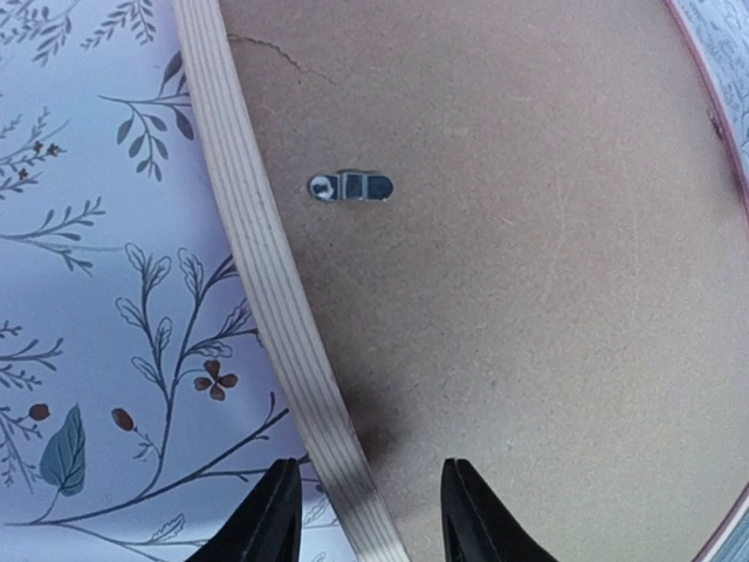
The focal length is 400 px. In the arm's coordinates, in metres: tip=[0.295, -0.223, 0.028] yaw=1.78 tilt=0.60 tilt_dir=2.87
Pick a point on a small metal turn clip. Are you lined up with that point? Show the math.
Small metal turn clip: at (349, 184)
Spot straight below the gripper: (365, 469)
Error right in the image ≈ -0.003 m
Error up in the image ≈ 0.078 m
Image right, in the arm's axes = (cos(yaw), sin(yaw)) = (cos(1.78), sin(1.78)) = (-0.208, 0.978)
Image up, in the arm's axes = (-sin(yaw), cos(yaw)) = (-0.978, -0.208)
Move = error right · image right + error up · image up = -0.003 · (-0.208, 0.978) + 0.078 · (-0.978, -0.208) = (-0.076, -0.019) m
Goal = tip + move = (0.295, -0.223) + (-0.076, -0.019) = (0.219, -0.242) m
Length of the move = √((-0.076)² + (-0.019)²) = 0.078 m
Lined up (within 0.02 m)? 0.078 ≥ 0.02, so no
